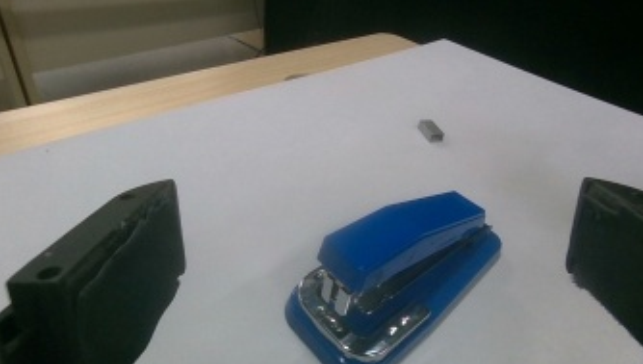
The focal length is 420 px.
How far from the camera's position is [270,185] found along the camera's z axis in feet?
0.94

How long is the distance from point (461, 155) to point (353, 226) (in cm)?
20.3

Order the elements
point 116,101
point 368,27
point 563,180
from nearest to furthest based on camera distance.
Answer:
1. point 563,180
2. point 116,101
3. point 368,27

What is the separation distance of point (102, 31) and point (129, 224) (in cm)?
153.2

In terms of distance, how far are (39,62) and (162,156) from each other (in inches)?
49.57

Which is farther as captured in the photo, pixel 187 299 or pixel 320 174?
pixel 320 174

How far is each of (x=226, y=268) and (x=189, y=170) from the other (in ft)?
0.30

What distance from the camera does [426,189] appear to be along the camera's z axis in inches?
11.92

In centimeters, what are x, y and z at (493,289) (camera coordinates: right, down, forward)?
(9.7, 6.1, 23.4)

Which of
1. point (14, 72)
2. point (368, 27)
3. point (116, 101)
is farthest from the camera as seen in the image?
point (14, 72)

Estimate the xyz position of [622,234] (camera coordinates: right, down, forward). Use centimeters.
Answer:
(5.5, 1.0, 7.5)

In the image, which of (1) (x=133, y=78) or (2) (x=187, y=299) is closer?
(2) (x=187, y=299)

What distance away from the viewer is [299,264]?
23.4cm

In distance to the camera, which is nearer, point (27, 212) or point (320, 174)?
point (27, 212)

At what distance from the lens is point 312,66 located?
0.51 m

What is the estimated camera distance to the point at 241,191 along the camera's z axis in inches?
10.92

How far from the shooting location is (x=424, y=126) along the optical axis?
1.197 feet

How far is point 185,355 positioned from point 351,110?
26.1 centimetres

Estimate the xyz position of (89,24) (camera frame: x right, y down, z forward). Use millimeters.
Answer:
(-729, -497, 1309)

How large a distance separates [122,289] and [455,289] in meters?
0.19

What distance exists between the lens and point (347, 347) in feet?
0.59

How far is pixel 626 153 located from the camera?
0.39 m

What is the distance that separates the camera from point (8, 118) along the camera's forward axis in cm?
34.6
